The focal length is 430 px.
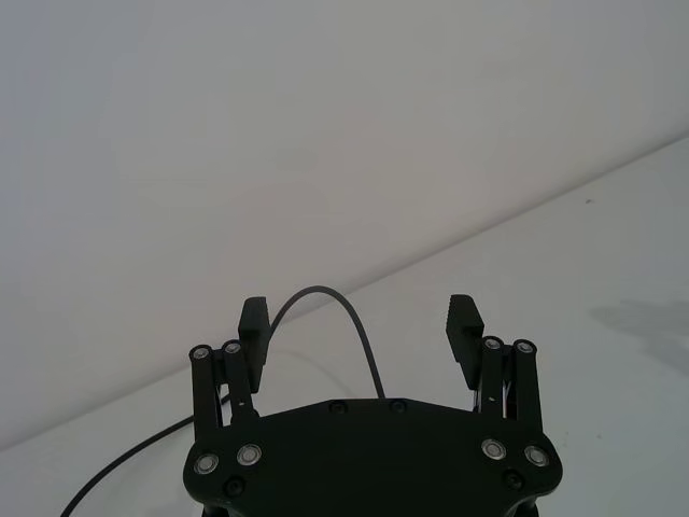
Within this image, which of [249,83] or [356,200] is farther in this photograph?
[356,200]

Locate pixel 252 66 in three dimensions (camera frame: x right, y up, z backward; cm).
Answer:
(-7.1, 15.2, -33.0)

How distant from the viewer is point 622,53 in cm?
53.0

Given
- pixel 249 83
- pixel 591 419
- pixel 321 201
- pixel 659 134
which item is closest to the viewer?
pixel 591 419

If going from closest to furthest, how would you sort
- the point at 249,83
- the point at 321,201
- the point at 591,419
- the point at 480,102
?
the point at 591,419, the point at 249,83, the point at 321,201, the point at 480,102

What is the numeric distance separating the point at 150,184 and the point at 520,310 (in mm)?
312

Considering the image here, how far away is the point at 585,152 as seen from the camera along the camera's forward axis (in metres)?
0.57

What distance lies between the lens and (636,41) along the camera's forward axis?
53.3 centimetres

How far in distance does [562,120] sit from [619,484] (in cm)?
44.8

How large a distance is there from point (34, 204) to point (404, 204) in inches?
12.73

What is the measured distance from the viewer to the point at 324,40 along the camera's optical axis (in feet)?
1.16

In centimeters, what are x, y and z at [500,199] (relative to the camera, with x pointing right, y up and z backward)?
(19.8, 7.6, -53.4)

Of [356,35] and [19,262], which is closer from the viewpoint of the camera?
[19,262]

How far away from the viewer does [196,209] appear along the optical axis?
342 millimetres

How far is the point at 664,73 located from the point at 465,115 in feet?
1.20

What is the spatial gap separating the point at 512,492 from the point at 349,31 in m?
0.37

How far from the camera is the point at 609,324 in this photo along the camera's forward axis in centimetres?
31.6

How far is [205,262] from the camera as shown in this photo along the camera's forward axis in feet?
1.18

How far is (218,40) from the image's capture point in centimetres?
31.2

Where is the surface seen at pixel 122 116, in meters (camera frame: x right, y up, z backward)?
(-0.155, 0.100, -0.295)

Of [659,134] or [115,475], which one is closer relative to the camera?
[115,475]

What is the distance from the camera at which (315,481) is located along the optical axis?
0.09 m

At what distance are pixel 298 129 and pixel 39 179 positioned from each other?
195mm
